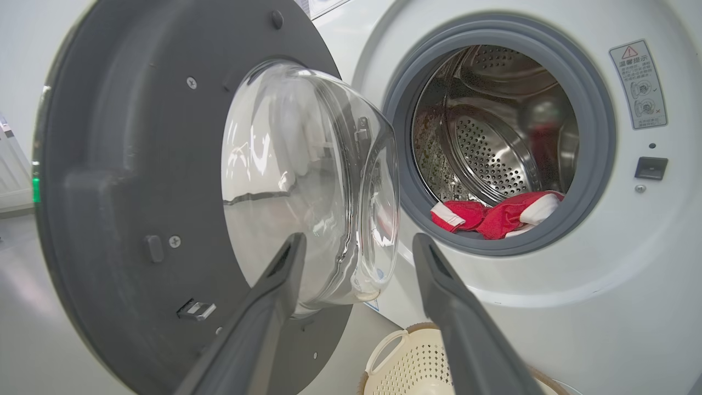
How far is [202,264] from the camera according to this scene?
184 mm

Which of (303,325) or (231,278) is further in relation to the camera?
(303,325)

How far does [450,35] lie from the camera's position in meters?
0.348

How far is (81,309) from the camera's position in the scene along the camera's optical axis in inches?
5.51

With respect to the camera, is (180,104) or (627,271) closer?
(180,104)

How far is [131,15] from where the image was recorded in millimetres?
161

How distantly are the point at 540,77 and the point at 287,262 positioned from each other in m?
0.721

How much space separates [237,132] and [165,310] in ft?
0.436

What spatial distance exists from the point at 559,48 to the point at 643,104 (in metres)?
0.097

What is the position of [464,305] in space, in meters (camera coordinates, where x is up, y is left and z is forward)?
(-0.023, -0.030, 0.072)

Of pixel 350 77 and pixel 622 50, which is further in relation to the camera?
pixel 350 77

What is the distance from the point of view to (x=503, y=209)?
42.2 cm

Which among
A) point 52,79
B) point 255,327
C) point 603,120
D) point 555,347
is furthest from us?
point 555,347

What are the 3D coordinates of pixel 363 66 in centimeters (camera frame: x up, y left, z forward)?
(26.2, -2.2, 46.5)

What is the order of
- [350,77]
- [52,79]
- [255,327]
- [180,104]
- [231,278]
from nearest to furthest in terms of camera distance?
[255,327] < [52,79] < [180,104] < [231,278] < [350,77]

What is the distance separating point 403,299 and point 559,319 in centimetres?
31.7

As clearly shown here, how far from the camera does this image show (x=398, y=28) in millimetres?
398

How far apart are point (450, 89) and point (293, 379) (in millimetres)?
771

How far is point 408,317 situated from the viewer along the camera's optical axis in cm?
64.7

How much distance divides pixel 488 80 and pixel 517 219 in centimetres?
42.1

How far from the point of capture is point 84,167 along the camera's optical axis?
139mm

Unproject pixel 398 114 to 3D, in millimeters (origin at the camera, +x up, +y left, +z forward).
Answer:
(183, -85, 476)

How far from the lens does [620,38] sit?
23.5 cm
